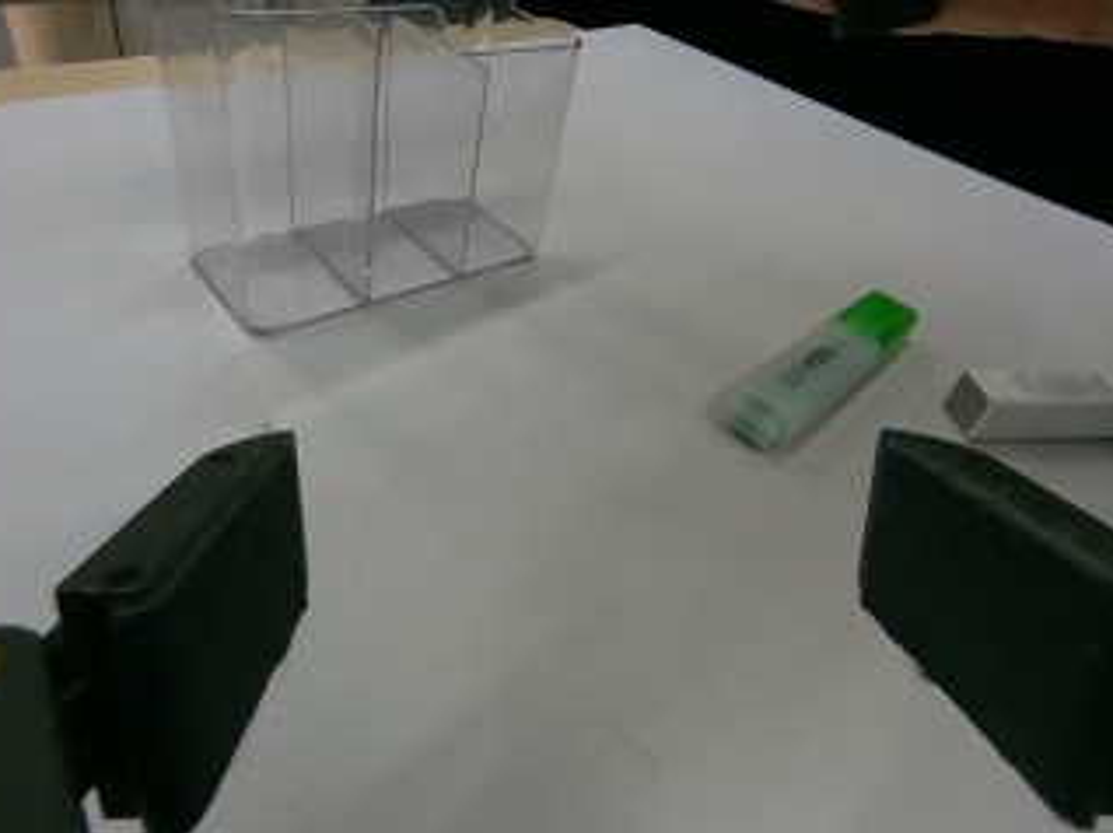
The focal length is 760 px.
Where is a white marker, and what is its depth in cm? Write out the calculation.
Pixel: (1072, 400)
Edge pixels: (1074, 372), (1074, 439)
Apparent size = 439 − 372 = 67 px
Real size ≈ 2.4 cm
Distance from the camera = focal length × real size / apparent size = 760 × 2.4 / 67 = 27.2 cm
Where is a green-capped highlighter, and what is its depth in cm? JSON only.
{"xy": [813, 369], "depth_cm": 26.4}
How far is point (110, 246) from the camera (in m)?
0.276
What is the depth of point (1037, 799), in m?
0.174
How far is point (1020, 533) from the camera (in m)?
0.074
